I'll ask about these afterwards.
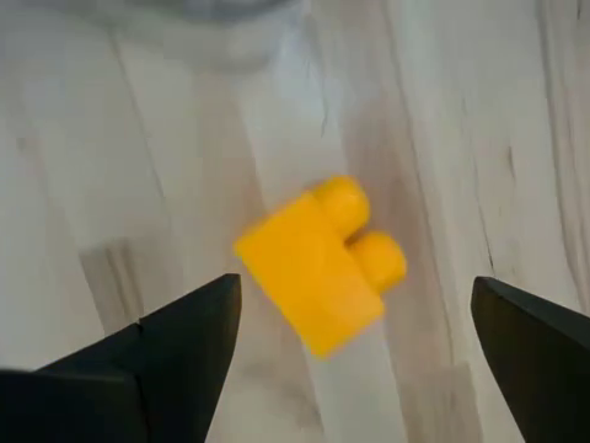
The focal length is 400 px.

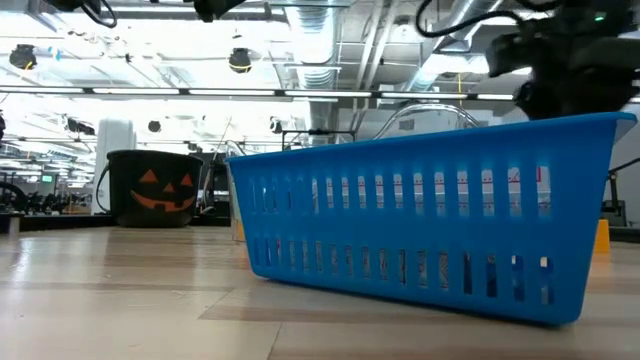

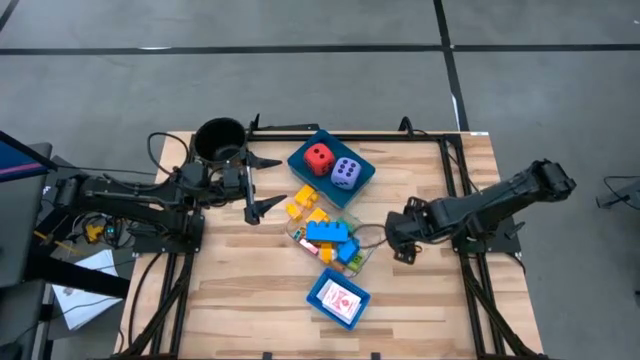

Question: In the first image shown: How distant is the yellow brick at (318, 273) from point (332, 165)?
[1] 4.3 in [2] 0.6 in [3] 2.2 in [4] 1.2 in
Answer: [3]

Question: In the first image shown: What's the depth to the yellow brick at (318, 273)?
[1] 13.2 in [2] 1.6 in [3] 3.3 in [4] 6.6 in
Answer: [4]

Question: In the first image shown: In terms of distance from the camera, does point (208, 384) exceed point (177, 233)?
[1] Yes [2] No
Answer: [2]

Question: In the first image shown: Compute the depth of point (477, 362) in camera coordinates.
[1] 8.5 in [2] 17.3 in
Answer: [1]

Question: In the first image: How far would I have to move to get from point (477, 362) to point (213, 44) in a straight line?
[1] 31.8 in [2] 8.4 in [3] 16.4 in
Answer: [2]

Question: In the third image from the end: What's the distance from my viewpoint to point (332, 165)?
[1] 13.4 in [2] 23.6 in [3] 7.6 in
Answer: [3]

